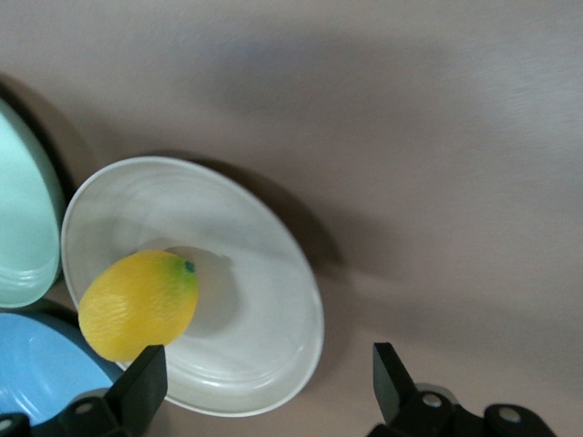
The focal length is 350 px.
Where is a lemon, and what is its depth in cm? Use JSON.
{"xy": [138, 304], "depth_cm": 21.1}
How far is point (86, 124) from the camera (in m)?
0.239
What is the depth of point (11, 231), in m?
0.291
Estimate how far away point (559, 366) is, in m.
0.197
